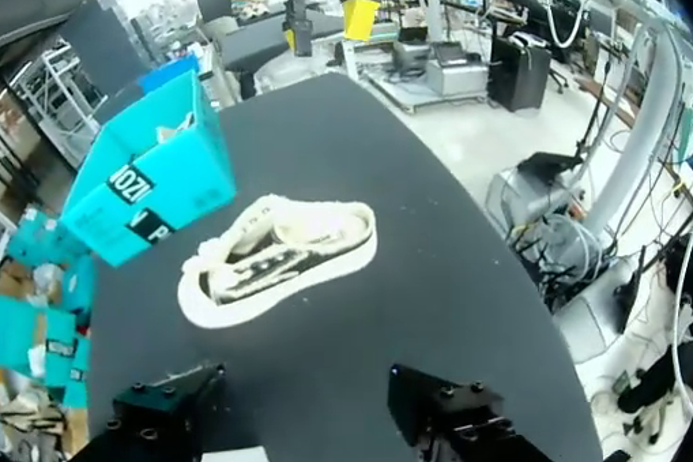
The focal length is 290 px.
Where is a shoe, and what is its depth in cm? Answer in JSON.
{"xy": [287, 245], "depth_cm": 28.0}
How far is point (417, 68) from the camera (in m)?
1.800
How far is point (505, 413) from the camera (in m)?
0.224
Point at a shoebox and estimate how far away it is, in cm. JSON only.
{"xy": [142, 188], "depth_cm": 37.7}
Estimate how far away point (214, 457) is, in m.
0.262
